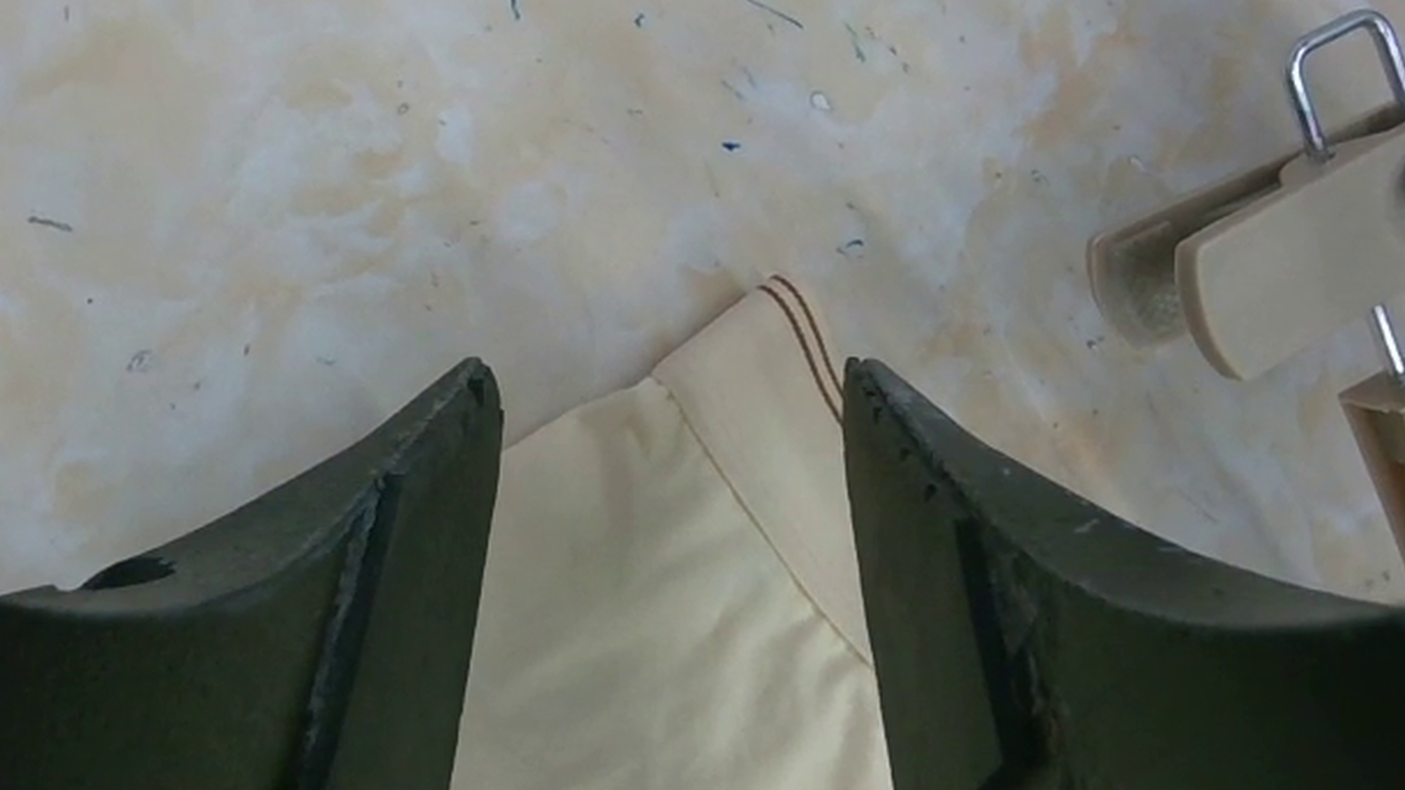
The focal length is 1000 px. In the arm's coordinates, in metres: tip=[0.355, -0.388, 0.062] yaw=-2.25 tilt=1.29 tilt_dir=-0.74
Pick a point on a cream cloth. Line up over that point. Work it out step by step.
Cream cloth: pixel (671, 689)
Going straight down, the gripper lands at: (622, 450)
Offset right in the picture ≈ 0.010 m
Offset up in the picture ≈ -0.042 m
Picture right, in the arm's axes = (cos(yaw), sin(yaw)) = (cos(-2.25), sin(-2.25)) = (-0.628, -0.778)
Picture up, in the arm's axes = (-sin(yaw), cos(yaw)) = (0.778, -0.628)
Move = offset right × picture right + offset up × picture up = 0.010 × (-0.628, -0.778) + (-0.042) × (0.778, -0.628) = (-0.039, 0.019) m
Target = tip + move = (0.355, -0.388) + (-0.039, 0.019) = (0.316, -0.369) m
Length of the move = √((-0.039)² + 0.019²) = 0.043 m
Lined up before the move (within 0.02 m)? 0.043 ≥ 0.02, so no
